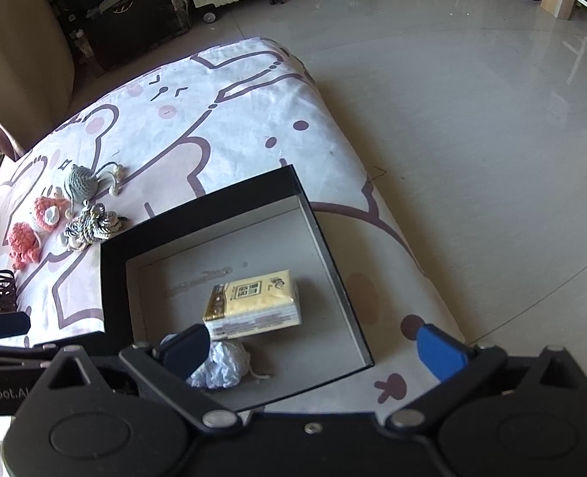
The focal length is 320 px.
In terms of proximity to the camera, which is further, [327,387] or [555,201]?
[555,201]

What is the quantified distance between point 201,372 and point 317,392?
3.70 inches

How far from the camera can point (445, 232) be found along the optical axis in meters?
0.46

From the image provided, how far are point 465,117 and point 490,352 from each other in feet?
2.14

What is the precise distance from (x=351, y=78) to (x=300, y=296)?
0.60 metres

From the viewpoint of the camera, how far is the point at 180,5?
0.87m

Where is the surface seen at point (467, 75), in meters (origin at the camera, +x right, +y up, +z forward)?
(0.427, 0.416, 0.640)

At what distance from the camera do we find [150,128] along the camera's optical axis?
432mm

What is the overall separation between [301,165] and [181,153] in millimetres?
162

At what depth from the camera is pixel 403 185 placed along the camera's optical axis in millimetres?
513

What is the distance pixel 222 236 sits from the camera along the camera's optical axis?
0.32m

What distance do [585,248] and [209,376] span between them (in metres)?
0.62

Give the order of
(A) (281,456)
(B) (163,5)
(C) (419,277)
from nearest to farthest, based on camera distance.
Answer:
(A) (281,456) → (C) (419,277) → (B) (163,5)

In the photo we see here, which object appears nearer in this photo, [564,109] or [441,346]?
[441,346]

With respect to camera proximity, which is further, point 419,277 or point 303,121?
point 303,121

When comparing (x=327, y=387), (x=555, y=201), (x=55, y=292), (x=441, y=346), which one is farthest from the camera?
(x=555, y=201)

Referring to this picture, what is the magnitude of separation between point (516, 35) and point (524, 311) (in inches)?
39.33

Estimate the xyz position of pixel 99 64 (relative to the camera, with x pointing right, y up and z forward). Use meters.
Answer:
(-0.739, 0.654, 0.907)

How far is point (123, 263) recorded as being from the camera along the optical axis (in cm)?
28.8

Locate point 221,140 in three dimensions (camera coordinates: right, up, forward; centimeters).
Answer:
(-9.3, 12.4, 38.7)

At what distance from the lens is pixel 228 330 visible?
0.23 meters

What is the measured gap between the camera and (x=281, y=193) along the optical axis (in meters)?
0.29

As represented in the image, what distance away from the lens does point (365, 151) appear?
55.9cm
